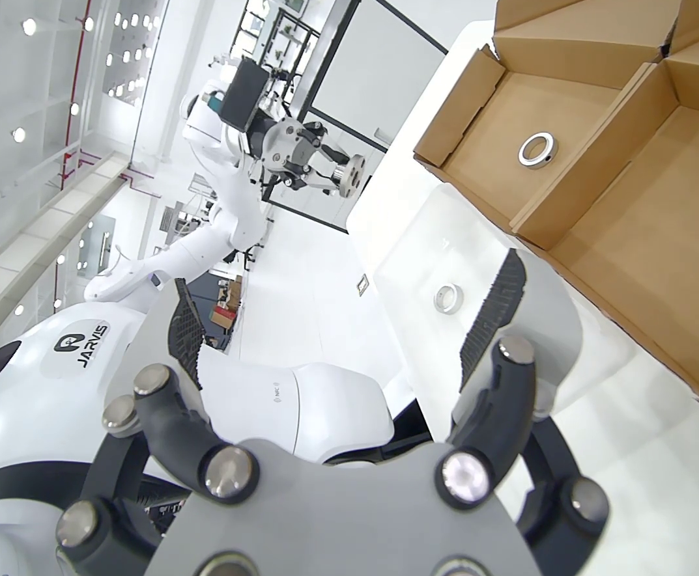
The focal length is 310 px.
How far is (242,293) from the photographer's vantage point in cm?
548.1

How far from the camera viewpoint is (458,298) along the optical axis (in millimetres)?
478

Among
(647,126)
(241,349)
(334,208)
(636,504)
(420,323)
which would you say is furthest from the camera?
(241,349)

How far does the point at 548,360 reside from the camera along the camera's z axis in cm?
7.5

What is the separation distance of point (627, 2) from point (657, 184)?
1.013ft

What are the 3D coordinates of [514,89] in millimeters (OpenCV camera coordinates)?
(280, -338, 492)

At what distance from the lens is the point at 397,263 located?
550 millimetres

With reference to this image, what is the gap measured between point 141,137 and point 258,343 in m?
4.578

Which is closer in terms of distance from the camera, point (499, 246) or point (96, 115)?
point (499, 246)

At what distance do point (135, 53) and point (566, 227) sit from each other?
23.314 ft

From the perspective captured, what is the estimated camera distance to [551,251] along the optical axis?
0.372 meters

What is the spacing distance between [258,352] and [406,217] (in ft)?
11.703

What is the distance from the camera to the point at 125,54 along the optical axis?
4.768 meters

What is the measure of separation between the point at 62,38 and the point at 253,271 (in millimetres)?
4350

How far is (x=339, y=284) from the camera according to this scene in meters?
2.573

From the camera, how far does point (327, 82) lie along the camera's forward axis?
0.895 metres

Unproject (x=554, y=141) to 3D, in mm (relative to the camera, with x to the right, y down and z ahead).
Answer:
(275, -197, 396)

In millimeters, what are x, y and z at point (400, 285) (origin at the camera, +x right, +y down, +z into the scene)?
(92, -4, 624)

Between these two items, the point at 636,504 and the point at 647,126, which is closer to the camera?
the point at 636,504

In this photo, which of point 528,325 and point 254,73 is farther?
point 254,73

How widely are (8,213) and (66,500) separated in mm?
6131

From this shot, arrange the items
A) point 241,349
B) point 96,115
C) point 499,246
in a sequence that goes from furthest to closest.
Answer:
point 96,115, point 241,349, point 499,246

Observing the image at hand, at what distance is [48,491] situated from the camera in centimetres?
33.5
